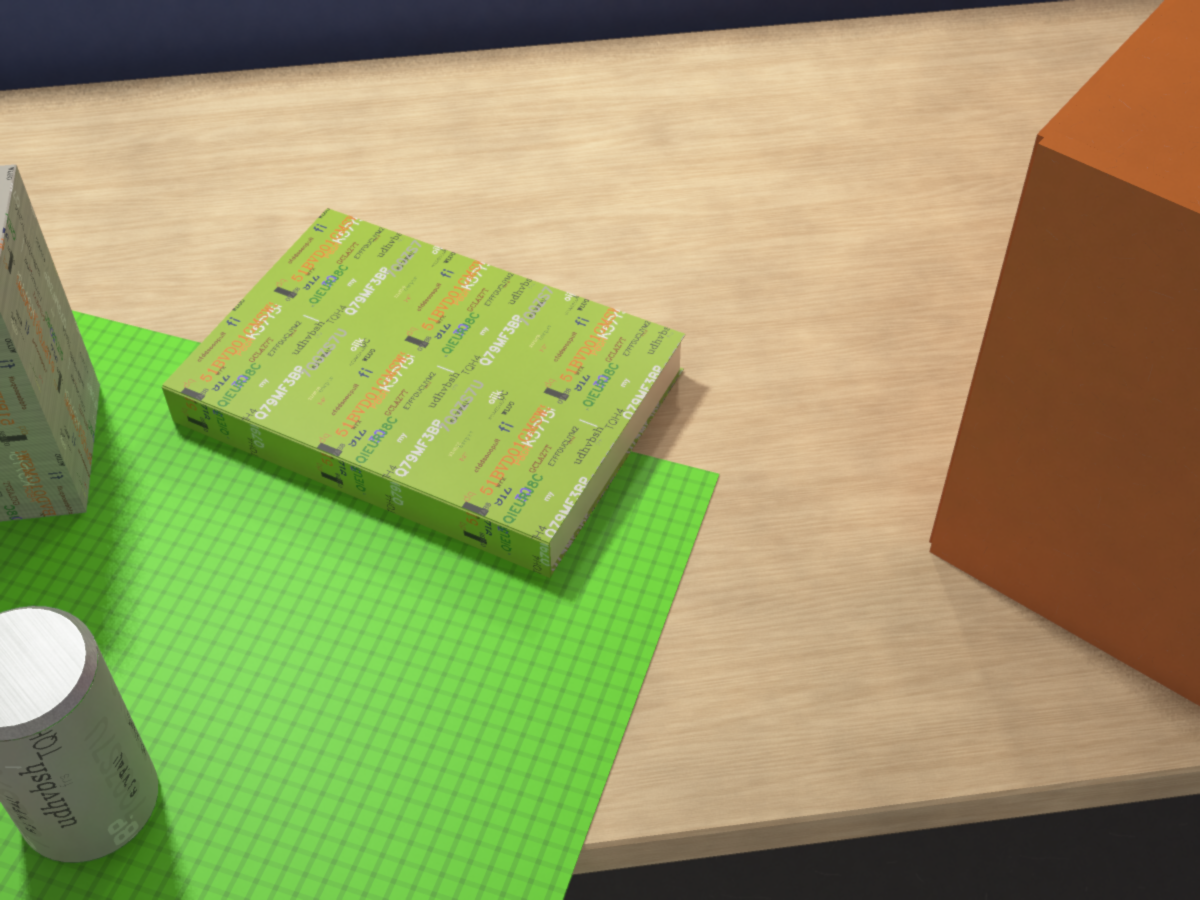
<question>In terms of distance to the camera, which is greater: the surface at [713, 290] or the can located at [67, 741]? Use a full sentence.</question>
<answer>Of the surface at [713, 290] and the can located at [67, 741], the one farther from the camera is the surface at [713, 290].</answer>
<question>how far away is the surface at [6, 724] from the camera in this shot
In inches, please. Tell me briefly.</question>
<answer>The depth of the surface at [6, 724] is 24.6 inches.</answer>
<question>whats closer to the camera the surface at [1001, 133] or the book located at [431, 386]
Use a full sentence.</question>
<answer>Comparing how far the surface at [1001, 133] and the book located at [431, 386] are from the camera, the nearer is the book located at [431, 386].</answer>
